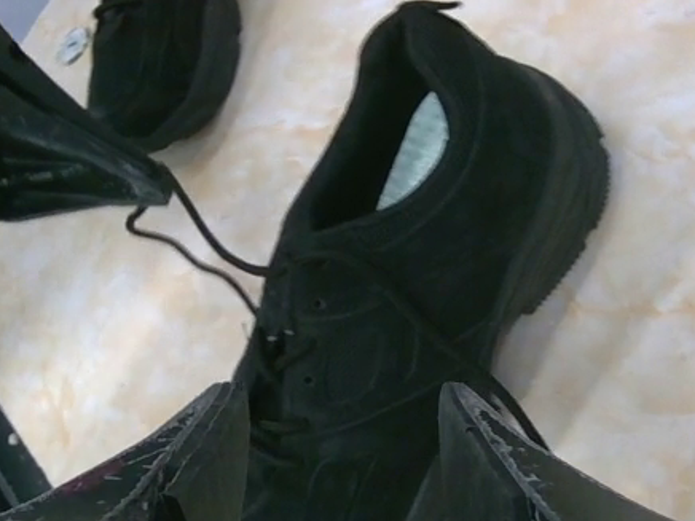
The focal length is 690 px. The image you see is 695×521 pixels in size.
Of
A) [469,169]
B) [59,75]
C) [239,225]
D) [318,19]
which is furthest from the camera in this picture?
[59,75]

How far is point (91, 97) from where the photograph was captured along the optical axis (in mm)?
455

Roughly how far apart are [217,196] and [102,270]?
0.105m

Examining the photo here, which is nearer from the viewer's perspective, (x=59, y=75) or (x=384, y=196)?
(x=384, y=196)

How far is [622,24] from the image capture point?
0.337 meters

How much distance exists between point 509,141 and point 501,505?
18.5cm

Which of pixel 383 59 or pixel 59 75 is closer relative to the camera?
pixel 383 59

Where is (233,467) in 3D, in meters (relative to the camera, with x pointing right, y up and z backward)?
(-0.022, -0.039, -0.129)

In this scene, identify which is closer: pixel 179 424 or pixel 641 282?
pixel 179 424

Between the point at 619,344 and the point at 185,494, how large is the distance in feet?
0.752

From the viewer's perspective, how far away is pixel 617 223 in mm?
299

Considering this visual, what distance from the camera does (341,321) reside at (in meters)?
0.245

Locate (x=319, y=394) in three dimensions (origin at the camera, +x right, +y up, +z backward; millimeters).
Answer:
(-10, -49, -251)

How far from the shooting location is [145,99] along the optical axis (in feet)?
1.450

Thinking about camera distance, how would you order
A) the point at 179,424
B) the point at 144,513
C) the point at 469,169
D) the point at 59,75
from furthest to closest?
the point at 59,75
the point at 469,169
the point at 179,424
the point at 144,513

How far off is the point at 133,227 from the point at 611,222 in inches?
12.64

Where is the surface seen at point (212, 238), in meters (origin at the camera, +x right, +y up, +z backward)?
(-0.083, 0.013, -0.428)

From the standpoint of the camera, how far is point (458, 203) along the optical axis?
0.794 ft

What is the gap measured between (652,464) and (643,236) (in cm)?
9.5

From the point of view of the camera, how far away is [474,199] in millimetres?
244

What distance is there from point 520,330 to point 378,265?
0.094m

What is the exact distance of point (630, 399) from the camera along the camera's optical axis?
267 millimetres

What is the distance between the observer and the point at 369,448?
0.825ft
